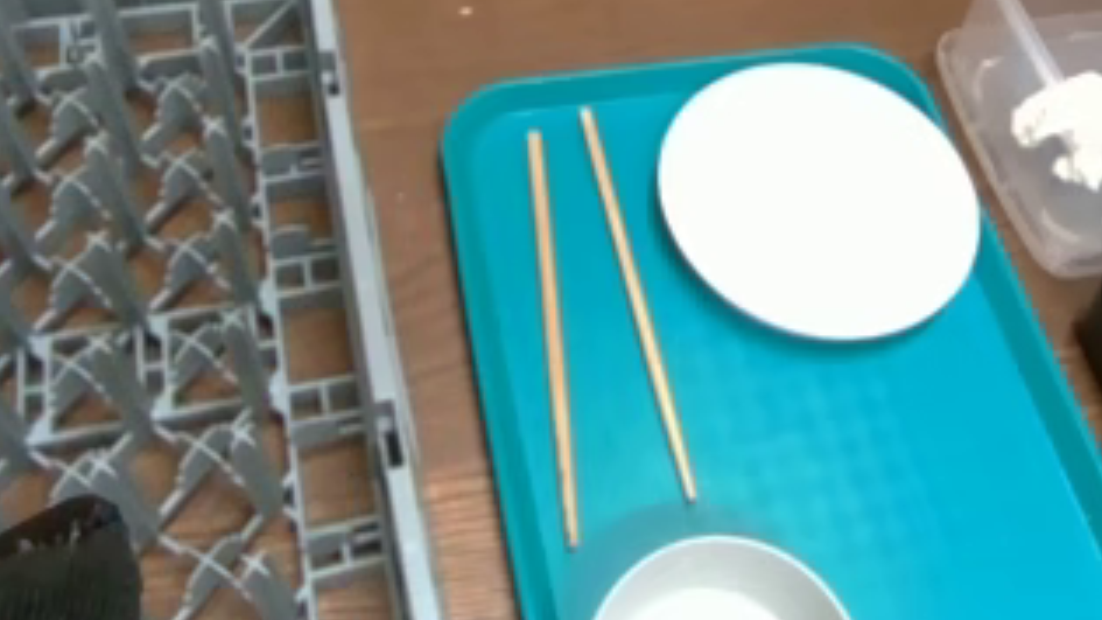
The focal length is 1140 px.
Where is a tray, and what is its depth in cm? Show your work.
Position in the image: (897, 453)
Edges: (498, 474), (1059, 374)
Span in pixels = sqrt((1059 - 498)^2 + (474 - 374)^2) = 570 px
Actual span ≈ 30.1 cm
Distance = focal length * actual span / span in pixels = 1140 * 30.1 / 570 = 60.2 cm
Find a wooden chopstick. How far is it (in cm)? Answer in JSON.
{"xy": [638, 306], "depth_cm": 61.1}
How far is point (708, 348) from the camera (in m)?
0.604
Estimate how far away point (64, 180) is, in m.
0.573
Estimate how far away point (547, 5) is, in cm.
73.7
